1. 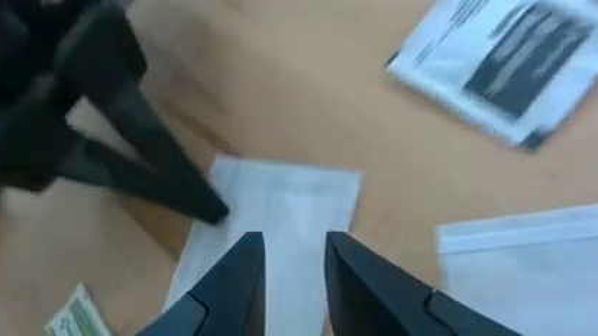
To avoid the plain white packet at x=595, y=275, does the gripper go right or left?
Left.
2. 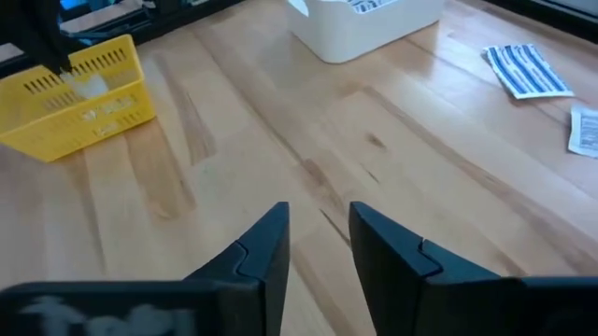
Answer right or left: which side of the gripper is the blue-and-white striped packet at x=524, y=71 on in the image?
Right.
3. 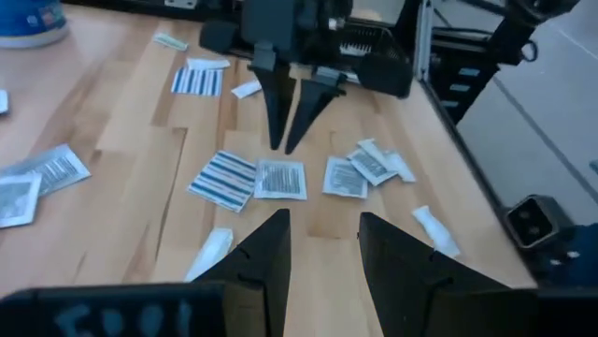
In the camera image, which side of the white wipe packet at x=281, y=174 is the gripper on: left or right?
Right.
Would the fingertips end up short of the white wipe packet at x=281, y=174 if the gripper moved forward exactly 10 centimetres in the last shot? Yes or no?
Yes.
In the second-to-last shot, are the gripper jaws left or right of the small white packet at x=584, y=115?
Left.
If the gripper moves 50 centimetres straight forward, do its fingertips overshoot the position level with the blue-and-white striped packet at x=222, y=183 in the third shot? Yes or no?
Yes.
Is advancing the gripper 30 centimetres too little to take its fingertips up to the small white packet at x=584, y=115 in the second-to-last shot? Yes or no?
No.
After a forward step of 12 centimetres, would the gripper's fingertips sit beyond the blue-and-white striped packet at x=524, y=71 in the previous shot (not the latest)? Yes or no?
No.
